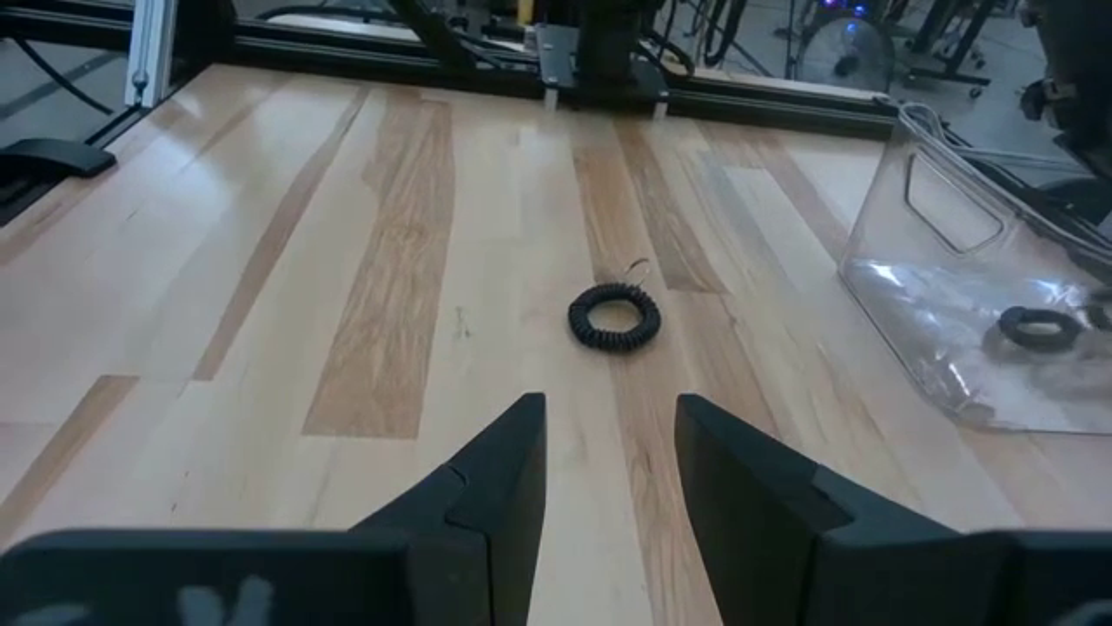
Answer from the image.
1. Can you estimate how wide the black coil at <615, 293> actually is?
5.0 centimeters.
